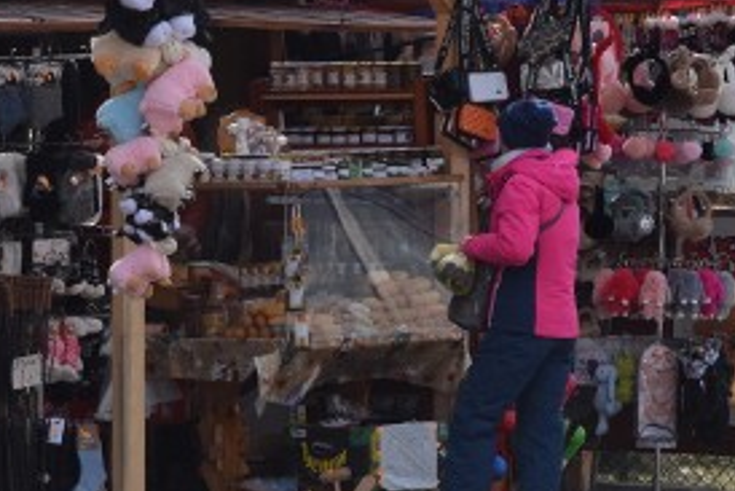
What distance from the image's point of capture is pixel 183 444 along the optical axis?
47.4ft

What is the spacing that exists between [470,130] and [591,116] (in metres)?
0.98

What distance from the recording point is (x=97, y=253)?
1397 cm

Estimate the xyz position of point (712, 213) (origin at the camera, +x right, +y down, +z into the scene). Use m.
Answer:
(1.70, -0.16, 16.38)

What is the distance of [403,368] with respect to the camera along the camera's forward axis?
14628mm

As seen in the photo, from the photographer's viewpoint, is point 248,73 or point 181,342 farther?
point 248,73

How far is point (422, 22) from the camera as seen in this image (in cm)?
1755

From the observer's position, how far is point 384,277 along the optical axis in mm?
14556

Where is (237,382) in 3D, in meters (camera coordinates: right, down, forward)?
(-0.55, 0.58, 14.03)

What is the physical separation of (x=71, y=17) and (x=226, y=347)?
2.17 meters

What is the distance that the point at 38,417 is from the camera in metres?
13.2

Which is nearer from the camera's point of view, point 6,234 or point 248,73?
point 6,234

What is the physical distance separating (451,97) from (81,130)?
1695 mm

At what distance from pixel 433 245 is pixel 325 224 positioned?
0.69m

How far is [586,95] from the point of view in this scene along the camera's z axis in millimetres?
15457

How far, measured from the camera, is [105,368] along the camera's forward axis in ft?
45.3

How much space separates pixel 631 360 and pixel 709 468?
205 cm

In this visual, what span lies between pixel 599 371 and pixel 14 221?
3.54 metres

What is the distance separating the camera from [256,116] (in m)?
15.2

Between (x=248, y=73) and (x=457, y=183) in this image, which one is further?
(x=248, y=73)

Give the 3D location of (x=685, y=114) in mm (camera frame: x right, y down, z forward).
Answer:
(1528, -632, 15984)
